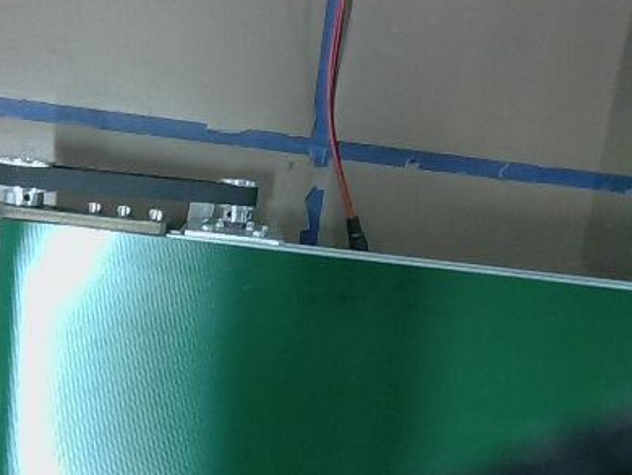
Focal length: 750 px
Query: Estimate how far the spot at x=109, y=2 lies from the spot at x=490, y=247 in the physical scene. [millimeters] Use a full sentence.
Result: distance from the spot at x=490, y=247 to the spot at x=109, y=2 is roughly 247mm
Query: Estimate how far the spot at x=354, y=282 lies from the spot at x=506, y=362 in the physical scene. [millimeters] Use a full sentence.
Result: distance from the spot at x=506, y=362 to the spot at x=354, y=282 is roughly 87mm
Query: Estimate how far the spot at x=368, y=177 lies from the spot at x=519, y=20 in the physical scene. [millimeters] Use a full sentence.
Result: distance from the spot at x=519, y=20 to the spot at x=368, y=177 is roughly 116mm
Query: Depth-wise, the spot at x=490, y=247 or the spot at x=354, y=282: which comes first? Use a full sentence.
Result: Comparing the spot at x=490, y=247 and the spot at x=354, y=282, the smaller distance from the camera belongs to the spot at x=354, y=282.
